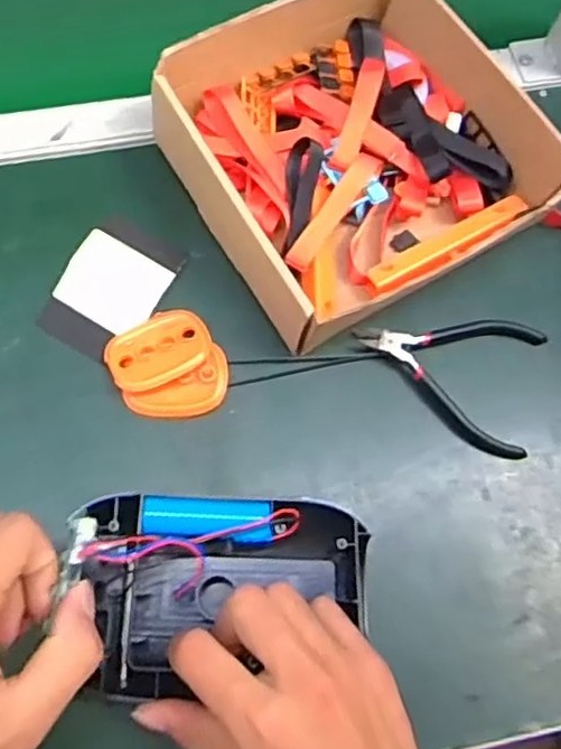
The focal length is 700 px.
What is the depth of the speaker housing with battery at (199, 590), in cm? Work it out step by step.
Opposite edges: (61, 586), (363, 586)
Real span parallel to the image plane: about 15.8 cm
Span in the image = 363 - 61 = 302 px
Distance from the camera = focal length * real span / span in the image = 700 * 15.8 / 302 = 36.6 cm
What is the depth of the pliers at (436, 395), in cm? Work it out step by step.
Opposite edges: (354, 336), (547, 336)
Real span parallel to the image plane: about 11.7 cm
Span in the image = 547 - 354 = 193 px
Distance from the camera = focal length * real span / span in the image = 700 * 11.7 / 193 = 42.4 cm
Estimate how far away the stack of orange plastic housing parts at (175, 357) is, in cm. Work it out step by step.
Opposite edges: (103, 362), (228, 362)
Real span parallel to the image plane: about 7.7 cm
Span in the image = 228 - 103 = 125 px
Distance from the camera = focal length * real span / span in the image = 700 * 7.7 / 125 = 43.1 cm
